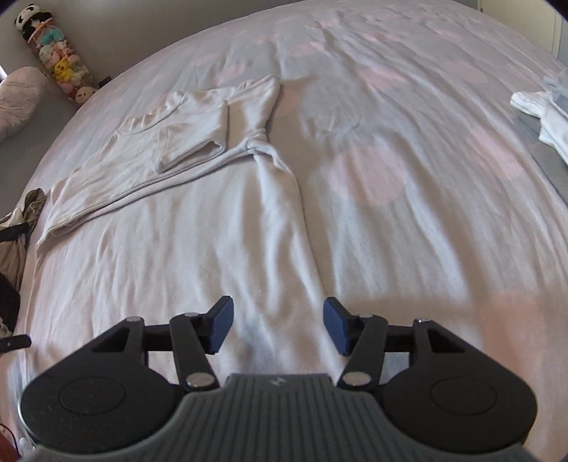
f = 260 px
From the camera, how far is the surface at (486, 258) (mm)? 150 mm
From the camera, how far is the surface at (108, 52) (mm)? 1344 mm
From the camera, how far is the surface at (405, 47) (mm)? 329 mm
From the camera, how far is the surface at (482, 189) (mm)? 177 mm
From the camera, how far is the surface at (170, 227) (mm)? 252 mm
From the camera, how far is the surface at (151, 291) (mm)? 220 mm
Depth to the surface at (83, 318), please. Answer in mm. 226 mm
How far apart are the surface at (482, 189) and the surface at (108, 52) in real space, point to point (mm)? 2363 mm
